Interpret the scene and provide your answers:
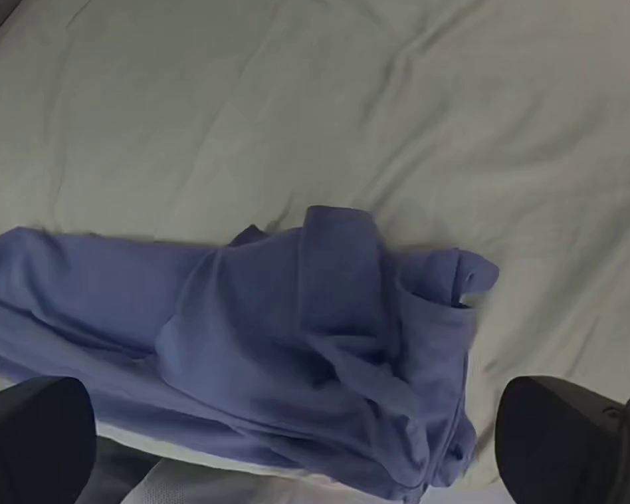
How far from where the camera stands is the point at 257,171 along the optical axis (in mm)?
308

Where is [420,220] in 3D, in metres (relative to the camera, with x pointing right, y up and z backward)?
(0.076, 0.022, -0.265)

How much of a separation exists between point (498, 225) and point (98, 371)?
0.318 meters

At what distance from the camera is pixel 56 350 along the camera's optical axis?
0.266 m

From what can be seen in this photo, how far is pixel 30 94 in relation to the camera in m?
0.468

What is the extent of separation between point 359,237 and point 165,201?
0.618ft

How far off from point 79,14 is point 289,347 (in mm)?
756

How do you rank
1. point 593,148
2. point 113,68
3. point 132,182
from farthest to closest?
point 113,68 > point 132,182 > point 593,148

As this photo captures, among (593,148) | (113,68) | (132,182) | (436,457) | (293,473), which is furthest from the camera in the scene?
(113,68)

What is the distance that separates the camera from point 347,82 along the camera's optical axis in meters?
0.323

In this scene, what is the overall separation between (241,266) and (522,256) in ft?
0.633

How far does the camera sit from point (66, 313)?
0.284m

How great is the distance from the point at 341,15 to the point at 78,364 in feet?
1.414

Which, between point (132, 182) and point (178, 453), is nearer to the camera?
point (178, 453)

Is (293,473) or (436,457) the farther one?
(293,473)

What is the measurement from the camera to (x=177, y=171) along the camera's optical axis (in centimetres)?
32.6

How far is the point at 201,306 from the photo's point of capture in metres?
0.240

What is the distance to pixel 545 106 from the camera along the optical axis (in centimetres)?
27.3

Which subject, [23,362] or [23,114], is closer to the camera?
[23,362]

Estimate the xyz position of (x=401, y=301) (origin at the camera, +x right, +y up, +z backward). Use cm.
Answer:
(4.7, -2.7, -20.1)

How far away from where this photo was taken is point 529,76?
28.7 centimetres

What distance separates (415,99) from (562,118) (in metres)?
0.133

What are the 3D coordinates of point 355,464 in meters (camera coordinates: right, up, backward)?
(0.025, -0.124, -0.200)
